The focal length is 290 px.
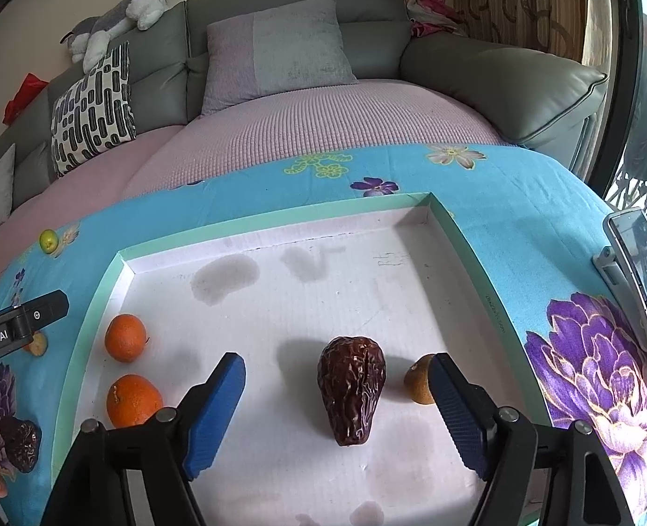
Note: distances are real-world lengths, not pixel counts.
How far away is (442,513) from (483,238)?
8.02 inches

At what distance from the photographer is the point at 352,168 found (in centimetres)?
31.5

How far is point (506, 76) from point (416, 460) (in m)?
0.600

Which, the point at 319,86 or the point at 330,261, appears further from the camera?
the point at 319,86

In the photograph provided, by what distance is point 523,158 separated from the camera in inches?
12.28

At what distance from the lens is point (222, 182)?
338 millimetres

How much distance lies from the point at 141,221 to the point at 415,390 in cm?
35.4

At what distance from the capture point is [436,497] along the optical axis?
0.097 meters

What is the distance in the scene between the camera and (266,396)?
149 millimetres

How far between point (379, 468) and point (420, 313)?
0.098 meters

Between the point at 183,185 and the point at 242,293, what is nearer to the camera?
the point at 242,293

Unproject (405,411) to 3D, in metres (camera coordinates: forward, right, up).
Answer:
(0.132, 0.043, -0.078)

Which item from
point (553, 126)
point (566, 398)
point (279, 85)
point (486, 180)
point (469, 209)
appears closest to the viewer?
point (566, 398)

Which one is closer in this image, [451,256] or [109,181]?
[451,256]

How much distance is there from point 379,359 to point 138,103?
1.067 m

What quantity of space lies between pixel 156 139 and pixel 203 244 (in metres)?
0.719

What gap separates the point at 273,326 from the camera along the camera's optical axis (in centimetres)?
18.2

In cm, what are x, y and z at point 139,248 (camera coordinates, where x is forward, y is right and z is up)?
(22.6, -17.0, 1.6)

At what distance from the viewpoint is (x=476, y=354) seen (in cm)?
14.7

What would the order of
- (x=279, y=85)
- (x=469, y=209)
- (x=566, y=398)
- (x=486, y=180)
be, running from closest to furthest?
(x=566, y=398) < (x=469, y=209) < (x=486, y=180) < (x=279, y=85)

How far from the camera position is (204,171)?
405 millimetres

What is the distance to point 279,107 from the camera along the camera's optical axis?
0.523 meters

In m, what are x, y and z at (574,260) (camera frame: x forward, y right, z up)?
(0.180, 0.218, 0.006)
